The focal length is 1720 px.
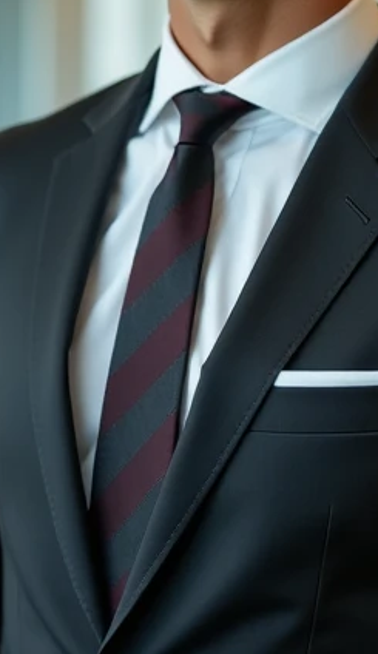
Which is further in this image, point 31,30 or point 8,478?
point 31,30

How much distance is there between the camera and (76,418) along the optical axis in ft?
4.28

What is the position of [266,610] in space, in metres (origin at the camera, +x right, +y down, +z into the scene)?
(0.05, 0.19, 1.18)

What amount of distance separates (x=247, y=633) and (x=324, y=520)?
96 millimetres

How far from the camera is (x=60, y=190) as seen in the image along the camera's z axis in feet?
4.58

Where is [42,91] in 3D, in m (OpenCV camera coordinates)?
(-0.88, -1.41, 10.36)

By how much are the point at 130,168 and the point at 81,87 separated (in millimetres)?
7989

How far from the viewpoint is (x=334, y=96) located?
1.32m

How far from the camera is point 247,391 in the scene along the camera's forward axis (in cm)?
119

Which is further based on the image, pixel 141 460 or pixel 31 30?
pixel 31 30

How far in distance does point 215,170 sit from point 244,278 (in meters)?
0.09

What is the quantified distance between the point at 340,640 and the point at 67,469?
0.77ft

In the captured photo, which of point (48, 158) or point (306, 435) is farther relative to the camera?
point (48, 158)

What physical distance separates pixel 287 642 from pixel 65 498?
194 millimetres

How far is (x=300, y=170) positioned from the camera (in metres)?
1.31

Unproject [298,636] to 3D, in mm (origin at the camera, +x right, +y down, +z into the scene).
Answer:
(75, 210, 1177)

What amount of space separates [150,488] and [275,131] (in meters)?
0.30

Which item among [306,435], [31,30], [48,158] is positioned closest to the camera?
[306,435]

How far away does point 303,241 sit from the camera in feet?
4.04

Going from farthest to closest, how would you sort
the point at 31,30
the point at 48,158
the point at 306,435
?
the point at 31,30 > the point at 48,158 > the point at 306,435

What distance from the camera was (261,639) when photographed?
3.87 feet

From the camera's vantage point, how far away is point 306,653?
1.18 m

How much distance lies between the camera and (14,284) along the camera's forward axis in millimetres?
1372
